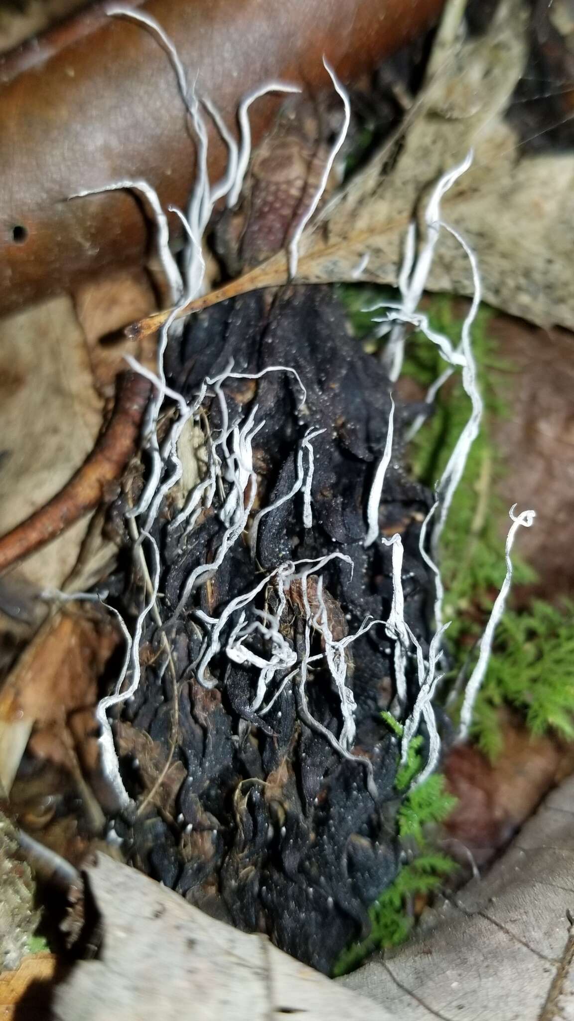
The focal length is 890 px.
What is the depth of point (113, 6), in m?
0.10
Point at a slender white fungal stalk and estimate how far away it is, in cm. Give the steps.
Pixel: (474, 395)
Edge pixels: (434, 555), (471, 248)
Size in the image = √((471 - 434)² + (555 - 248)²) = 309 px
Actual size ≈ 3.5 cm
Depth = focal length × actual size / size in the image = 890 × 3.5 / 309 = 10.1 cm
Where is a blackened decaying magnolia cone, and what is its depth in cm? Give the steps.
Pixel: (229, 753)
Edge pixels: (264, 931), (300, 288)
Size in the image = √((300 - 264)² + (931 - 288)²) = 644 px
Actual size ≈ 7.6 cm
Depth = focal length × actual size / size in the image = 890 × 7.6 / 644 = 10.5 cm
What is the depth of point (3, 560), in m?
0.11
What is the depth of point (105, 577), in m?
0.12
